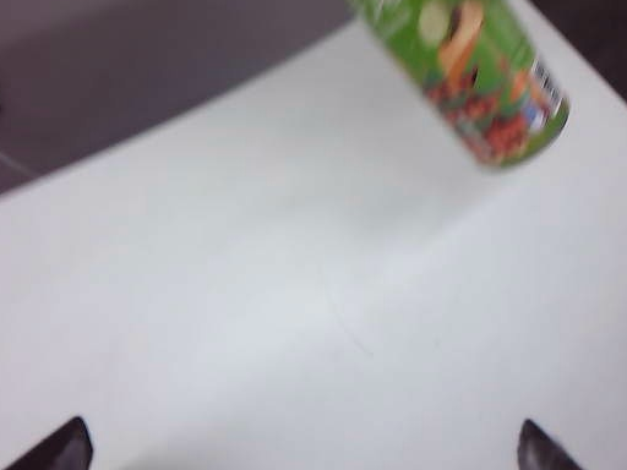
Is it the case that the spot at <309, 225> is closer to the camera than the spot at <245, 55>?

yes

Let me know the depth of the spot at <355, 213>. Give it in cm.

approx. 44.4 centimetres

please estimate depth for the spot at <571, 428>
Give it in cm.

approx. 40.5 centimetres

Can you see whether the spot at <200, 137> or the spot at <565, 34> is farther from the camera?

the spot at <565, 34>

The spot at <485, 5> is how far from the camera in cm?

approx. 28.6 centimetres

